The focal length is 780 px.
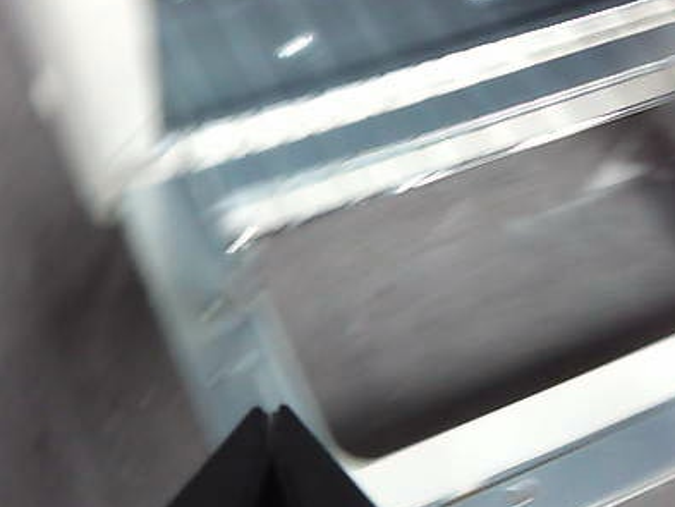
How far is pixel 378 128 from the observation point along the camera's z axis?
32.0 centimetres

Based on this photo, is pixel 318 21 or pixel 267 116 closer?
pixel 267 116

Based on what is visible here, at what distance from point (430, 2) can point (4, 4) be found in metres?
0.20

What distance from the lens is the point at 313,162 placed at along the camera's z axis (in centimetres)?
31.0

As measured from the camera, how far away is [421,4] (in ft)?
1.24

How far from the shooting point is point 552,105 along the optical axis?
35.0cm

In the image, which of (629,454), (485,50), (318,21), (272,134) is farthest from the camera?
(318,21)

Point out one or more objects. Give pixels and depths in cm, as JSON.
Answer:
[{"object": "lowered door", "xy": [569, 428], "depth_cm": 27.3}]

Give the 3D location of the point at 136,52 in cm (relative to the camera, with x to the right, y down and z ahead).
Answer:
(-5.7, -5.7, 21.6)

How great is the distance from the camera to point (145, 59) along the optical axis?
22.1 cm

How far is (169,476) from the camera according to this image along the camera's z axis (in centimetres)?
28.4

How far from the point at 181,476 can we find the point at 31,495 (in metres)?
0.05

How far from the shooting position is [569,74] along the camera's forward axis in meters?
0.35

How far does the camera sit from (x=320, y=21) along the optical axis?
364 mm

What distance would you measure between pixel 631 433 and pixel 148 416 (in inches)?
6.72

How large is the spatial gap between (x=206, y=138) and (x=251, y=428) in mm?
182

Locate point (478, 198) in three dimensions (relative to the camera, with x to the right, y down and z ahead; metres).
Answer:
(0.063, -0.025, 0.359)

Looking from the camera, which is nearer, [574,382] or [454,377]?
[574,382]
